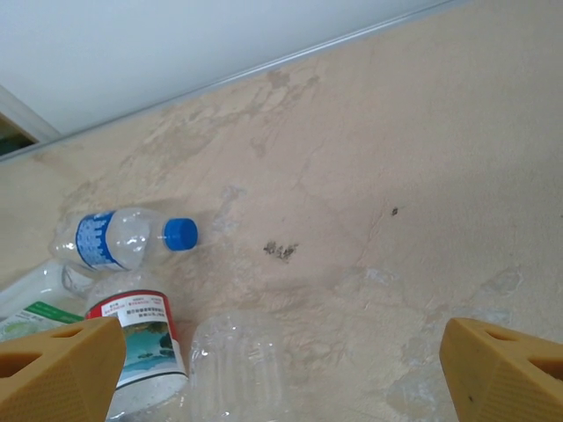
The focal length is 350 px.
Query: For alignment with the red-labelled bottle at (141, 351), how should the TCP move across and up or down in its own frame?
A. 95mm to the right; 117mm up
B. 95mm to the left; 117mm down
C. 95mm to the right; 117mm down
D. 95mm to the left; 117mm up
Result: B
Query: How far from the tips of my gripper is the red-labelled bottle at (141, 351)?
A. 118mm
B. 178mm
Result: B
